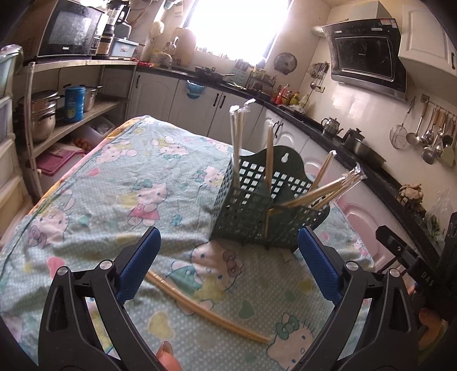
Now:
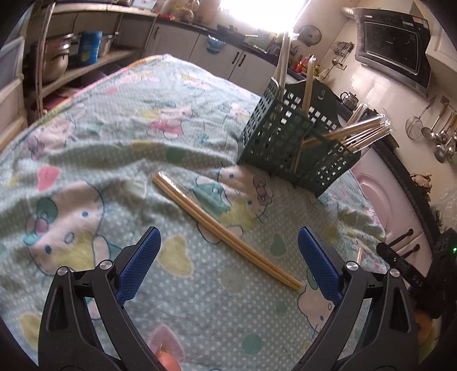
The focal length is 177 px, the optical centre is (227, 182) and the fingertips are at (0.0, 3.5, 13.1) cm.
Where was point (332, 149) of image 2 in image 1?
[297, 214]
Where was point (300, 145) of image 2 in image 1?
[267, 213]
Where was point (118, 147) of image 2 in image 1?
[106, 242]
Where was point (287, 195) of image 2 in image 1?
[257, 261]
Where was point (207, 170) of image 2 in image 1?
[181, 253]
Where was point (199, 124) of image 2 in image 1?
[173, 204]
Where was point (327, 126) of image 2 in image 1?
[295, 185]
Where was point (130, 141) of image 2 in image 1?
[114, 234]
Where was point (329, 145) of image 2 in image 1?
[293, 212]
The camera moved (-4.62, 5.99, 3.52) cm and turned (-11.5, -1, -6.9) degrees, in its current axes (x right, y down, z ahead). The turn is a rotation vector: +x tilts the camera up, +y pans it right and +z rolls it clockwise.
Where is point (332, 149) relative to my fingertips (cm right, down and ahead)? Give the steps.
Match in image 1: (297, 214)
Lens distortion: too large to triangulate
Depth ≈ 22.7 cm
Right of the camera ≈ 15.6 cm
Down from the camera ≈ -4.9 cm
Offset = (right, down, depth) − fingertips = (15.6, -4.9, 22.7) − (0.0, 3.5, 13.1) = (15.6, -8.4, 9.6) cm
Between the fingers? no
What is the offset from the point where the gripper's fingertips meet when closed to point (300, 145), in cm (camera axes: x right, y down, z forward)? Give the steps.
Match in image 1: (267, 213)
Lens distortion: too large to triangulate
Depth ≈ 23.1 cm
Right of the camera ≈ 10.3 cm
Down from the camera ≈ -5.2 cm
Offset = (right, down, depth) − fingertips = (10.3, -5.2, 23.1) − (0.0, 3.5, 13.1) = (10.3, -8.7, 10.0) cm
Between the fingers? no
